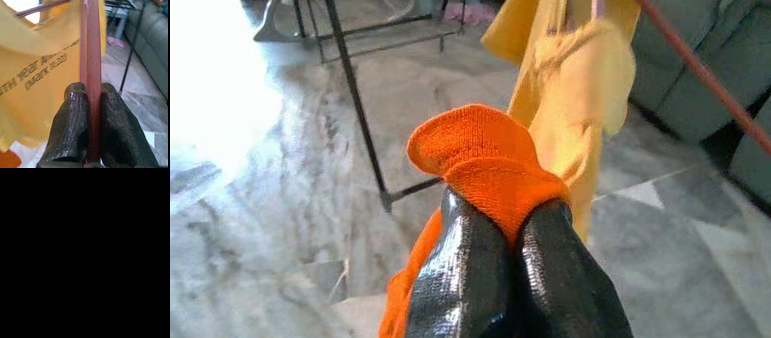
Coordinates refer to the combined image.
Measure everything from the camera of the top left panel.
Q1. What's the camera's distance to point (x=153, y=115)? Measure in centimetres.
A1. It's about 99.4 cm away.

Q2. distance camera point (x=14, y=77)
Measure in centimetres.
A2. 21.9 cm from the camera.

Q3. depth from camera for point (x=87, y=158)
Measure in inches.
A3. Around 2.6 in.

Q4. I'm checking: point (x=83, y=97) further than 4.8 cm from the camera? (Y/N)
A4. Y

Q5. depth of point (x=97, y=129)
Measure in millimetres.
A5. It's about 71 mm away.

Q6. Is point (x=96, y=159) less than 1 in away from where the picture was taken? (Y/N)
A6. N

